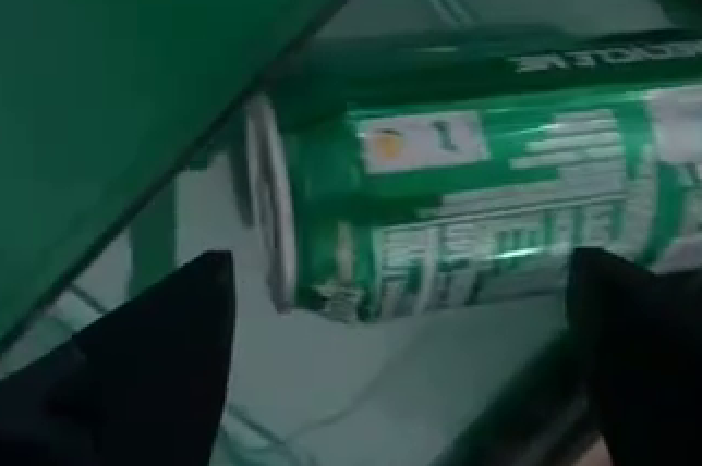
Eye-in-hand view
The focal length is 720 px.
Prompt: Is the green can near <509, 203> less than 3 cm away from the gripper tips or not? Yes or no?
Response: no

